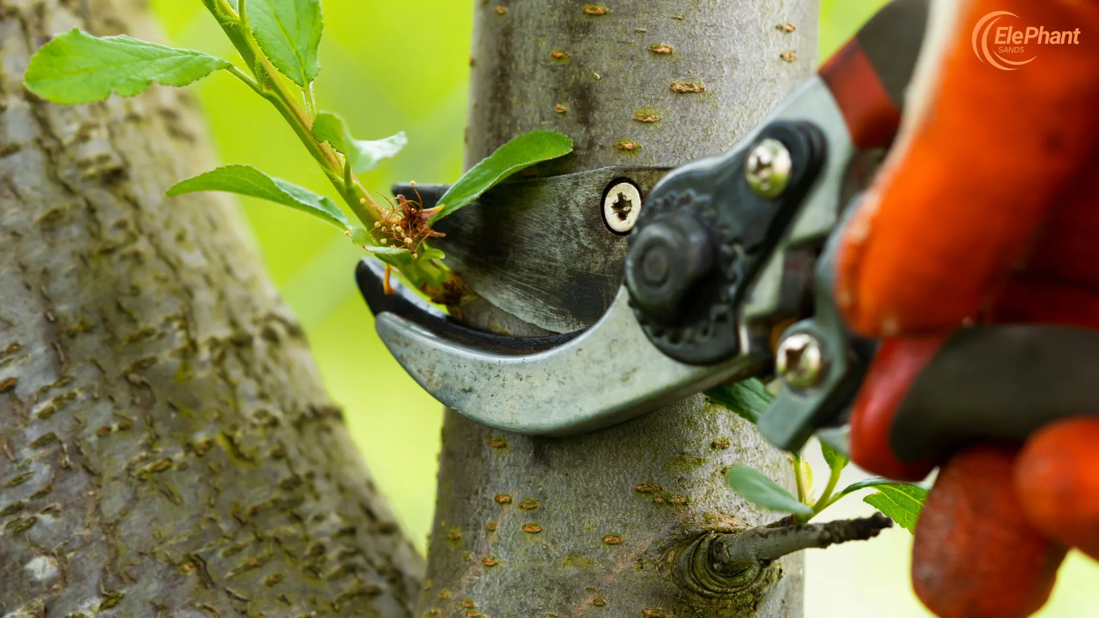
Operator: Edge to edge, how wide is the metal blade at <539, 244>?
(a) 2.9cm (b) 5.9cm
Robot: a
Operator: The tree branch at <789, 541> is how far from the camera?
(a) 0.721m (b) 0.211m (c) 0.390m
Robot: b
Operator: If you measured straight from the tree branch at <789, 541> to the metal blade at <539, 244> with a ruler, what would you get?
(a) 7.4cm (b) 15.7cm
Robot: a
